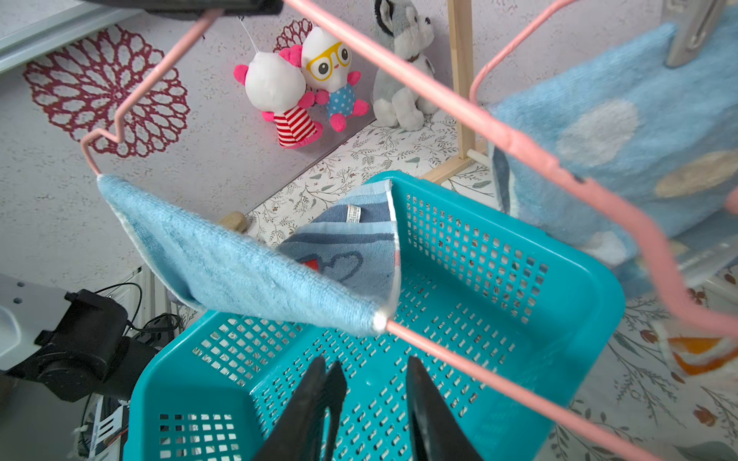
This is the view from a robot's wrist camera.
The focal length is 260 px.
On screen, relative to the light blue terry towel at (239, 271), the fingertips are lower.
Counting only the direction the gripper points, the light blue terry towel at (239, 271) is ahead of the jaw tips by 90mm.
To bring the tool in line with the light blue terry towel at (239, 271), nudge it left.
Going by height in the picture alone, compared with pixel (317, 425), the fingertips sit higher.
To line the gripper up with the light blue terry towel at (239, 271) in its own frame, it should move 94mm left and 23mm down.
